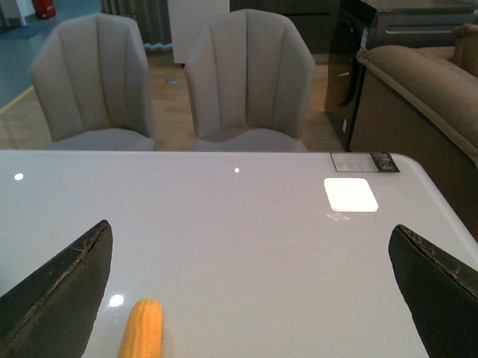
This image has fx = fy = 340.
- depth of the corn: 15 in.
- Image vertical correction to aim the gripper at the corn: Down.
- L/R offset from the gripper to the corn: 4 in to the left.
